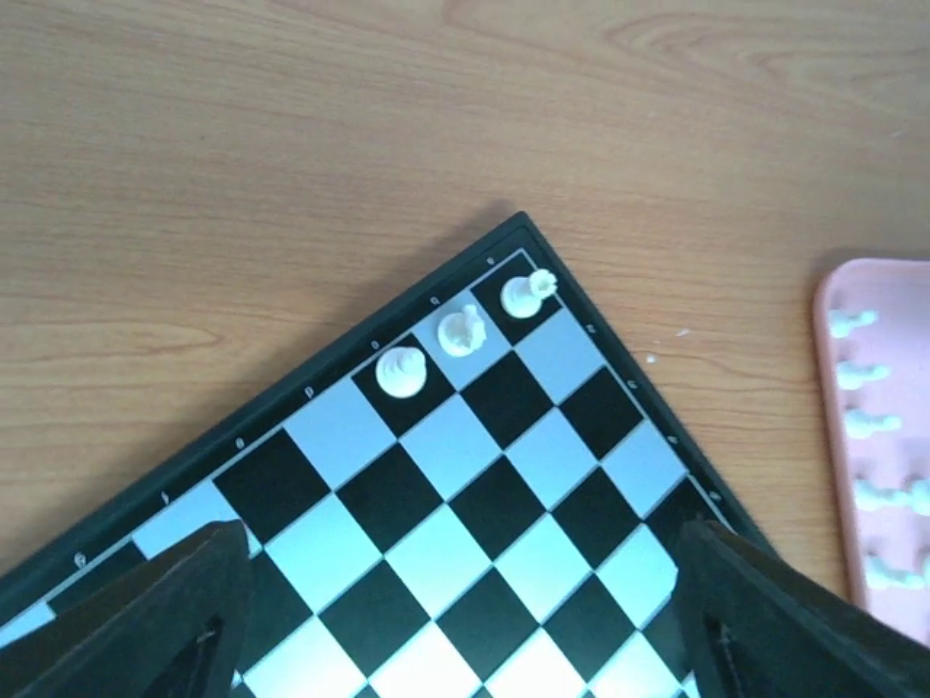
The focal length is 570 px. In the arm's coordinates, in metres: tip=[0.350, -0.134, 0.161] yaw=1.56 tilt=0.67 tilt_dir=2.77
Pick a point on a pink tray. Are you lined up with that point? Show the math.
Pink tray: pixel (882, 466)
Going straight down, the gripper lands at: (372, 502)
Gap right in the picture ≈ 0.276 m
Gap up in the picture ≈ 0.011 m
Picture right, in the arm's axes = (cos(yaw), sin(yaw)) = (cos(1.56), sin(1.56)) = (0.011, 1.000)
Picture up, in the arm's axes = (-sin(yaw), cos(yaw)) = (-1.000, 0.011)
Move = gap right × picture right + gap up × picture up = 0.276 × (0.011, 1.000) + 0.011 × (-1.000, 0.011) = (-0.008, 0.276) m
Goal = tip + move = (0.350, -0.134) + (-0.008, 0.276) = (0.342, 0.142) m
Distance to move = √((-0.008)² + 0.276²) = 0.276 m
Lined up (within 0.02 m)? 0.276 ≥ 0.02, so no
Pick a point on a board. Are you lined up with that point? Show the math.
Board: pixel (462, 538)
Going straight down, the gripper lands at: (372, 502)
Gap right in the picture ≈ 0.036 m
Gap up in the picture ≈ -0.016 m
Picture right, in the arm's axes = (cos(yaw), sin(yaw)) = (cos(1.56), sin(1.56)) = (0.011, 1.000)
Picture up, in the arm's axes = (-sin(yaw), cos(yaw)) = (-1.000, 0.011)
Move = gap right × picture right + gap up × picture up = 0.036 × (0.011, 1.000) + (-0.016) × (-1.000, 0.011) = (0.016, 0.036) m
Goal = tip + move = (0.350, -0.134) + (0.016, 0.036) = (0.366, -0.098) m
Distance to move = √(0.016² + 0.036²) = 0.039 m
Lined up (within 0.02 m)? 0.039 ≥ 0.02, so no
